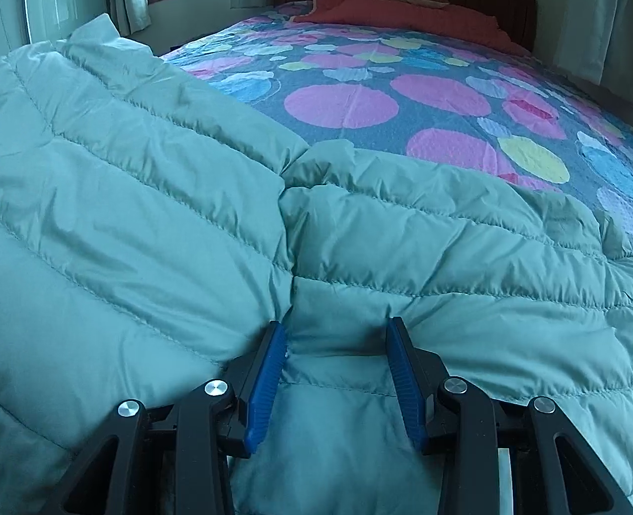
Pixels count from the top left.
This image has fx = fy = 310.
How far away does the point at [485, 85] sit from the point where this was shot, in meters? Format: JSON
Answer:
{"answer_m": 0.423}
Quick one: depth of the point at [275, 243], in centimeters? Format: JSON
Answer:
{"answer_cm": 13.6}
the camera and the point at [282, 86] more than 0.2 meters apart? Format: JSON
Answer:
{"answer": true}
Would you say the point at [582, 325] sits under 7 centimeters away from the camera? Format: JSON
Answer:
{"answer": false}
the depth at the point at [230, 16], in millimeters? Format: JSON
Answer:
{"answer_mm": 1414}
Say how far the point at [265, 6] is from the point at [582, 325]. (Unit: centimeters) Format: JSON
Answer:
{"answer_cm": 187.7}
